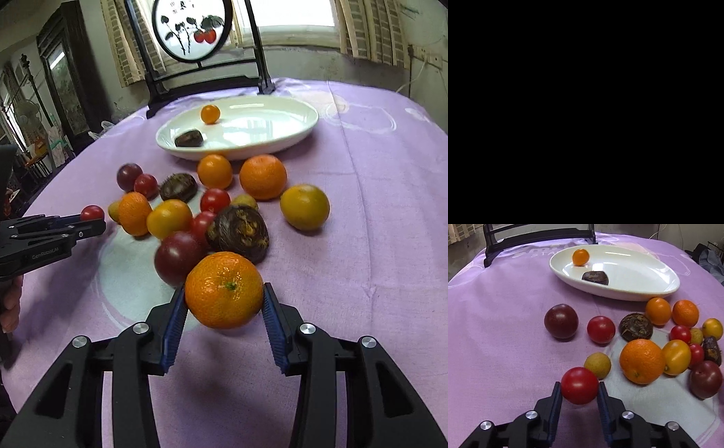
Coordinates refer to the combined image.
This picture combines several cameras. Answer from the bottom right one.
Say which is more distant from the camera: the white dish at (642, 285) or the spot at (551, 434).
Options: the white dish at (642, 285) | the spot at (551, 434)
the white dish at (642, 285)
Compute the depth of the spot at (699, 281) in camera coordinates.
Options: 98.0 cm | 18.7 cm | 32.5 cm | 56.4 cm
32.5 cm
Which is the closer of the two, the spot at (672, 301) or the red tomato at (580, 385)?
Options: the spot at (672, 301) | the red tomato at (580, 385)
the red tomato at (580, 385)
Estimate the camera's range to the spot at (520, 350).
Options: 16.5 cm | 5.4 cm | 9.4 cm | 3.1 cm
16.5 cm
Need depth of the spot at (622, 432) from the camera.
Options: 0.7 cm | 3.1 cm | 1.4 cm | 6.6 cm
6.6 cm
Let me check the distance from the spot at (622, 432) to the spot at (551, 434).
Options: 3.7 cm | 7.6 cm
3.7 cm
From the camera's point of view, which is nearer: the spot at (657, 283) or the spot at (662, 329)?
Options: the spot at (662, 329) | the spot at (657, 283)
the spot at (662, 329)
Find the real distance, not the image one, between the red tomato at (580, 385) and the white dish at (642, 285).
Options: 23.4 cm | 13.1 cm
23.4 cm
